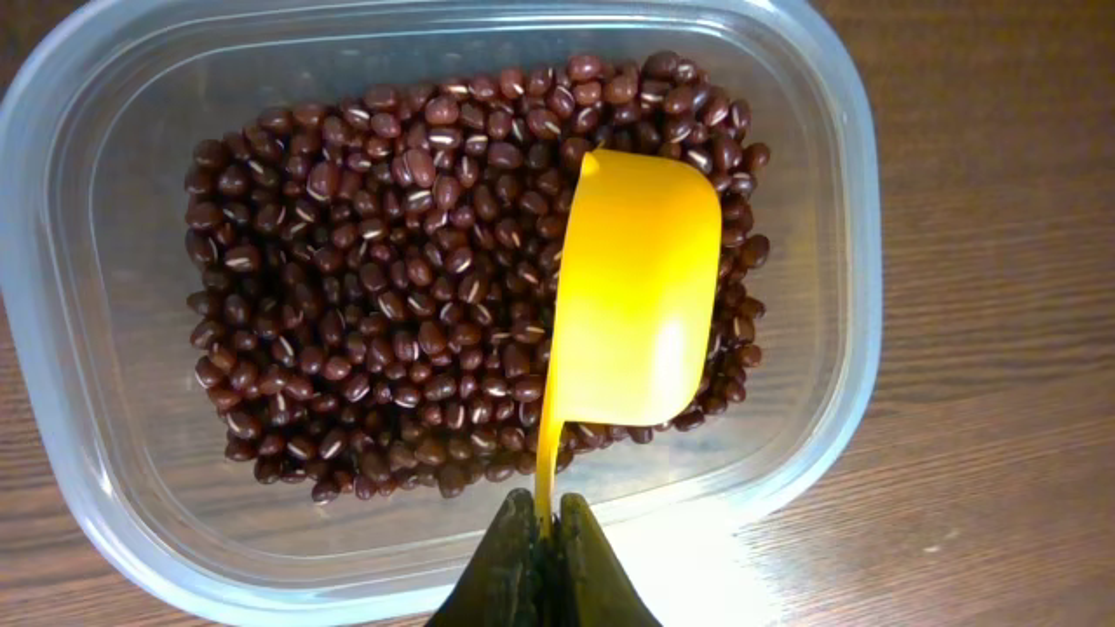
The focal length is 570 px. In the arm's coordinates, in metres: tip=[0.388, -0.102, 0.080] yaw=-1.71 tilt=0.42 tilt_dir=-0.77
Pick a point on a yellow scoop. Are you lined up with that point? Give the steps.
Yellow scoop: at (640, 258)
Spot straight below the gripper: (508, 442)
Gap right in the picture ≈ 0.019 m
Gap up in the picture ≈ 0.044 m
Picture right, in the arm's axes = (cos(yaw), sin(yaw)) = (cos(-1.71), sin(-1.71)) = (-0.139, -0.990)
Picture up, in the arm's axes = (-sin(yaw), cos(yaw)) = (0.990, -0.139)
Move = gap right · picture right + gap up · picture up = 0.019 · (-0.139, -0.990) + 0.044 · (0.990, -0.139) = (0.041, -0.025) m
New position = tip + move = (0.388, -0.102) + (0.041, -0.025) = (0.429, -0.127) m
Distance to move = √(0.041² + (-0.025)²) = 0.048 m
Lined up (within 0.02 m)? 0.048 ≥ 0.02, so no
